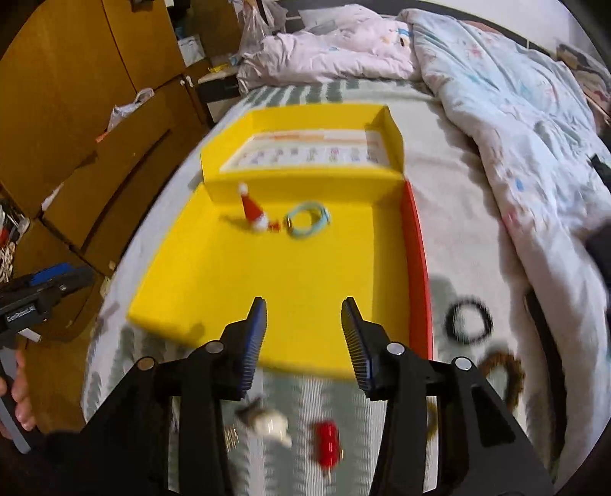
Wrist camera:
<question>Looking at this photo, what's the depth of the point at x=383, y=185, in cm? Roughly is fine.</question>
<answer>About 31 cm</answer>
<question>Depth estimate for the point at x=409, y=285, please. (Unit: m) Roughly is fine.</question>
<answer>About 0.25 m</answer>
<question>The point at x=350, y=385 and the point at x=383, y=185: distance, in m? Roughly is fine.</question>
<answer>About 0.26 m</answer>
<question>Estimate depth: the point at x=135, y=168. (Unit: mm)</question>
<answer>About 864 mm</answer>
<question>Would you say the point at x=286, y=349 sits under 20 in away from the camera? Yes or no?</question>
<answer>Yes</answer>
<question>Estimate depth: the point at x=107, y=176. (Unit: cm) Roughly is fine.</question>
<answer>About 68 cm</answer>
